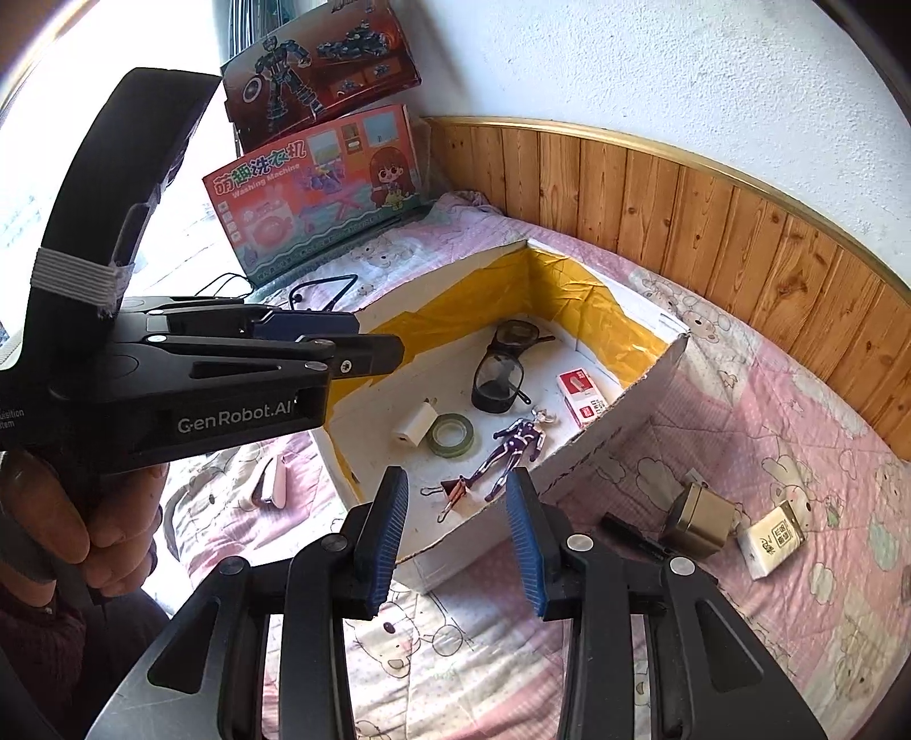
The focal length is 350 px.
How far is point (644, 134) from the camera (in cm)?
38.0
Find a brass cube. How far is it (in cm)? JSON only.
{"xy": [701, 521], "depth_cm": 21.9}
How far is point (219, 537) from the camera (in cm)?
29.3
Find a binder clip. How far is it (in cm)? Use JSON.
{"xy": [454, 492], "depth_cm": 29.2}
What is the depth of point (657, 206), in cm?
44.4
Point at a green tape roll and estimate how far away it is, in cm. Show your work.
Position in the image: (452, 436)
Endpoints: (437, 456), (465, 416)
Span in pixels = sqrt((465 - 437)**2 + (456 - 416)**2) = 49 px
Real span ~ 5.1 cm
Distance = focal length * real span / span in pixels = 350 * 5.1 / 49 = 36.4 cm
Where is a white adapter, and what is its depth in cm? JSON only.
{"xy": [414, 428], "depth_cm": 34.0}
